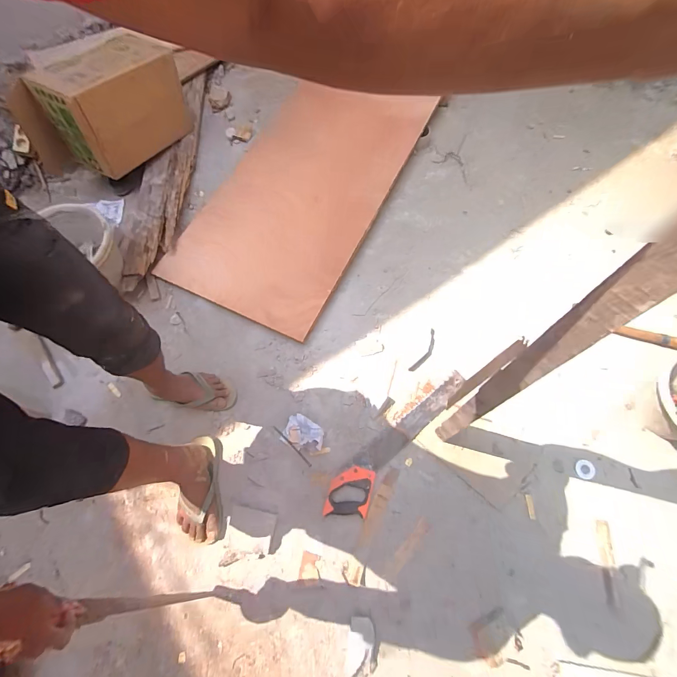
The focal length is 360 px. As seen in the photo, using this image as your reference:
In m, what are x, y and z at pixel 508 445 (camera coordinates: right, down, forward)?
(0.493, 0.309, 1.032)

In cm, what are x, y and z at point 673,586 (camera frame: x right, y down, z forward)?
(83.8, 62.0, 89.2)

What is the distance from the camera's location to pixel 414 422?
1.071 m

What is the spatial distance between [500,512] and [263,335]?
870 millimetres

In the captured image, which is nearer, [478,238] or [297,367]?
[297,367]

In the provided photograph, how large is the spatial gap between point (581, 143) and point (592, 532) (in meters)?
1.465

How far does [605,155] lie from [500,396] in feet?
4.713

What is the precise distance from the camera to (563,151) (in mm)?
1480

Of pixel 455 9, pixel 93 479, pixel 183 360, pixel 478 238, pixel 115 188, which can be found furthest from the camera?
pixel 115 188

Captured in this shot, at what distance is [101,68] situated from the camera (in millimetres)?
1160

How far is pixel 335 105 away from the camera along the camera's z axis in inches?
62.70

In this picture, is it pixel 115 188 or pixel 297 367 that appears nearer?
pixel 297 367

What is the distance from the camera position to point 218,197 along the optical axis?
1.436 meters

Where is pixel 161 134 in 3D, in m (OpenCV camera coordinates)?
(-0.714, -0.824, 1.440)

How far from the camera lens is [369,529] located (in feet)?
3.152

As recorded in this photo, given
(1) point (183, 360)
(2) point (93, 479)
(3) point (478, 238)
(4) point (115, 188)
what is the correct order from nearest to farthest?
(2) point (93, 479)
(1) point (183, 360)
(3) point (478, 238)
(4) point (115, 188)

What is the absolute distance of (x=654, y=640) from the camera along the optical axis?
848 millimetres

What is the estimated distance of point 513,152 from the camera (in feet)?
4.889

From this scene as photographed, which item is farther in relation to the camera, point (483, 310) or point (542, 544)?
point (483, 310)

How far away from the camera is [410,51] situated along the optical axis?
17.8 centimetres

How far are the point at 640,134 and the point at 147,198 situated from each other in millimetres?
2037

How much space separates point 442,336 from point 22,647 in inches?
44.57

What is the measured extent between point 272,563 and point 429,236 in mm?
1175
